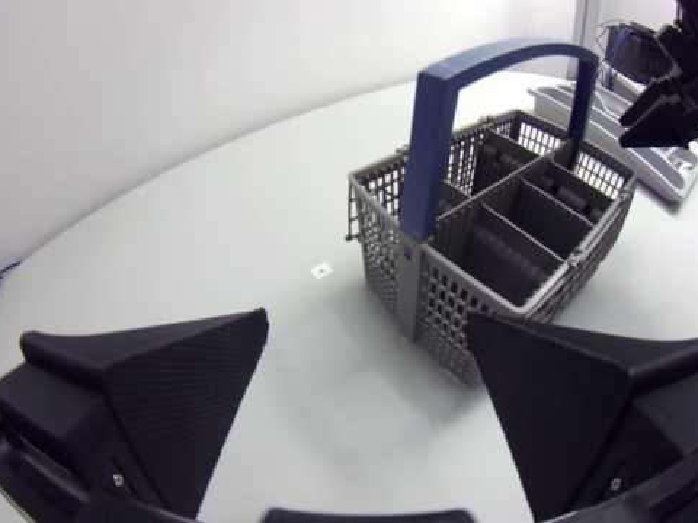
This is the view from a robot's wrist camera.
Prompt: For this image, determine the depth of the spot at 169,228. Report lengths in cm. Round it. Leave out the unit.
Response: 40

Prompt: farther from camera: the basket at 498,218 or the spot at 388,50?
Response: spot at 388,50

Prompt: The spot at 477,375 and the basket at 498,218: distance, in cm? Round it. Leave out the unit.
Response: 11

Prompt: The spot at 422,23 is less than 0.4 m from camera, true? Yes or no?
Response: No

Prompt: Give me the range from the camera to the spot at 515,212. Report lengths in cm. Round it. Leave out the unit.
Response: 24

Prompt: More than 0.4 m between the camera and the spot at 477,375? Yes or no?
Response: No

